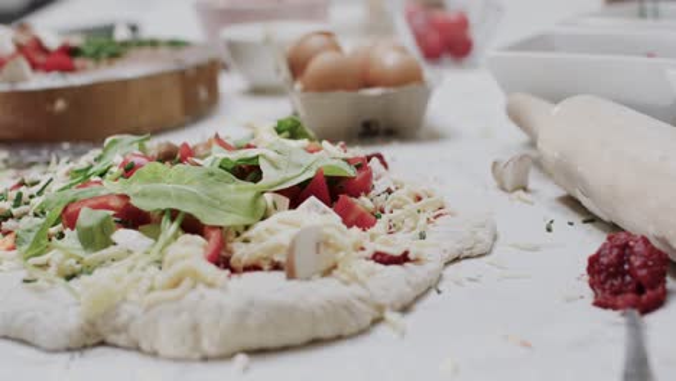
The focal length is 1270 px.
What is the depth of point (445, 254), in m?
0.71
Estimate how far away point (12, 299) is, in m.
0.67
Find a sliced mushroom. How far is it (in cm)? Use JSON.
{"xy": [308, 254], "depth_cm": 66.3}
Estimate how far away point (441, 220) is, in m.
0.74
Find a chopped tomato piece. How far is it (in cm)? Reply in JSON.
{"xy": [106, 205], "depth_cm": 71.4}
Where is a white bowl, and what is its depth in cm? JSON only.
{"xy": [262, 48], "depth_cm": 113.5}
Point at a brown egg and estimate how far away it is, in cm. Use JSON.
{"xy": [332, 72], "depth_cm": 93.7}
